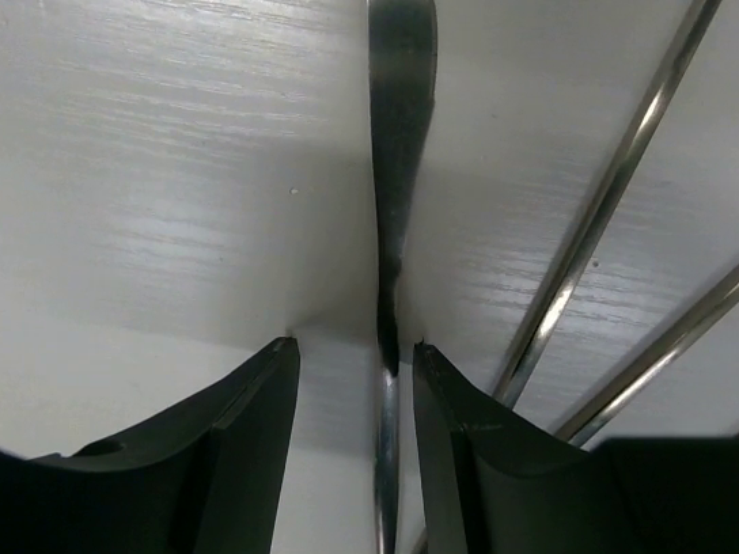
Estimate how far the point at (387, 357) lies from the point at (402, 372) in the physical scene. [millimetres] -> 7
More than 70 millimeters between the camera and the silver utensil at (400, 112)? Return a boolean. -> true
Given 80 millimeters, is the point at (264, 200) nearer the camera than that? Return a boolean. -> false
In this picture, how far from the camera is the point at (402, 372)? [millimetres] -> 153
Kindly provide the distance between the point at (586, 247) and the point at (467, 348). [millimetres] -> 41
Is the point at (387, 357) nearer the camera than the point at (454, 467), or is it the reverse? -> point at (454, 467)
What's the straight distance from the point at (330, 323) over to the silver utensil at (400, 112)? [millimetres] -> 59
